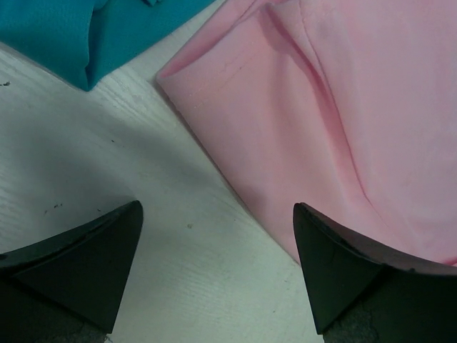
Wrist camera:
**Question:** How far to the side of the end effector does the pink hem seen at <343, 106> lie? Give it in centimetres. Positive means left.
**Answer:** -9.3

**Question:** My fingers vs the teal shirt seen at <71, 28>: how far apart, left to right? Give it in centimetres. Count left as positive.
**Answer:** 5.3

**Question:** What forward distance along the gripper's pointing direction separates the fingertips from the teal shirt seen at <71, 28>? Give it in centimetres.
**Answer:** 2.6

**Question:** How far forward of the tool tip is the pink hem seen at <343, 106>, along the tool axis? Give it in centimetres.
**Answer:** 9.6

